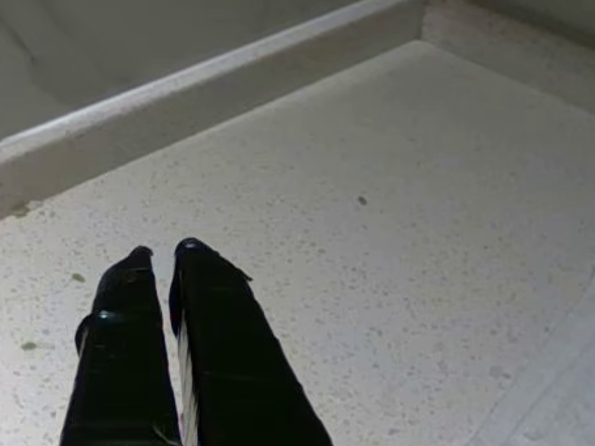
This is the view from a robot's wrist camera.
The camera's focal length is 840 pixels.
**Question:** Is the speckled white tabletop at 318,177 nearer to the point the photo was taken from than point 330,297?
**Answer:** no

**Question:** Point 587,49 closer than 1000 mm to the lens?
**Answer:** yes

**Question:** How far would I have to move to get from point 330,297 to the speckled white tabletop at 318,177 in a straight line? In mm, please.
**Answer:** Approximately 118 mm.

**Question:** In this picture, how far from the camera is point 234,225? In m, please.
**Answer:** Around 0.524 m.

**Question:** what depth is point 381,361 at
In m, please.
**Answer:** 0.446 m or so.

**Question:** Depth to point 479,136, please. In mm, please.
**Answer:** It's roughly 634 mm from the lens.

